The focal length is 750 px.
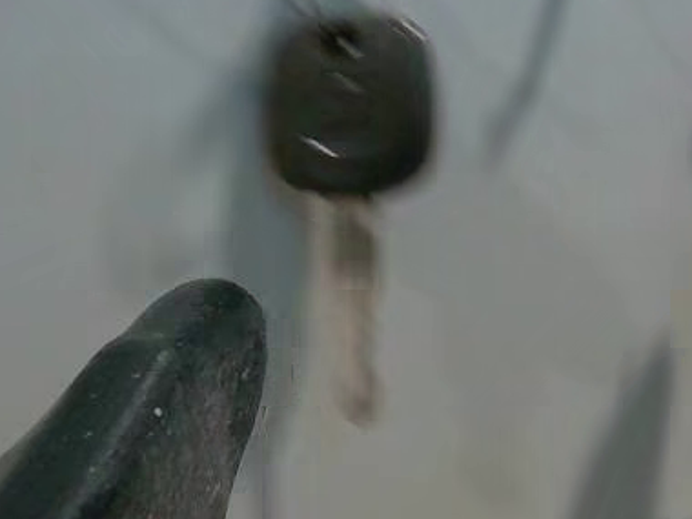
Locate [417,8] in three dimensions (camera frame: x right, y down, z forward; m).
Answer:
(0.015, -0.051, 0.151)

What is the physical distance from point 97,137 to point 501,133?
83 millimetres

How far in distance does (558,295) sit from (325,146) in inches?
2.81

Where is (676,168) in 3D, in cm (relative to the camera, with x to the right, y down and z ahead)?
(8.4, -2.3, 18.0)

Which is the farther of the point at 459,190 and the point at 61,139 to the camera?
the point at 459,190

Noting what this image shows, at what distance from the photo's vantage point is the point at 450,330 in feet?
0.533

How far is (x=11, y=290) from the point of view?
0.133 metres

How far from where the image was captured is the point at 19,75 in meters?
0.127

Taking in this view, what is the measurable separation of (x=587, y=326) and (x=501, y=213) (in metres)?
0.038

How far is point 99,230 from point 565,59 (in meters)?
0.106

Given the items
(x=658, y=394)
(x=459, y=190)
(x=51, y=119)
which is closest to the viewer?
(x=51, y=119)

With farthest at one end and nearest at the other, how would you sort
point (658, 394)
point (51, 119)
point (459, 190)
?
point (658, 394)
point (459, 190)
point (51, 119)

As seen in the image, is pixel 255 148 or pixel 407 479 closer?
pixel 255 148

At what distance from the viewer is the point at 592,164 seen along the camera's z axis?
0.563 ft

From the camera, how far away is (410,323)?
159mm

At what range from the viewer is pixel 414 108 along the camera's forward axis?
134mm

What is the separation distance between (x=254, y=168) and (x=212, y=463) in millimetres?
69

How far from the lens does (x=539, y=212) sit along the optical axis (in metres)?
0.168

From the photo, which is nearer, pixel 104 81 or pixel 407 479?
pixel 104 81

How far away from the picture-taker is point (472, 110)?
0.159 meters

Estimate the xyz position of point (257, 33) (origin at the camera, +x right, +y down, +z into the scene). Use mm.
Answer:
(-15, -41, 137)

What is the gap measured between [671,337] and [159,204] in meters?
0.133

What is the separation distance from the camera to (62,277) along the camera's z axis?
0.442ft
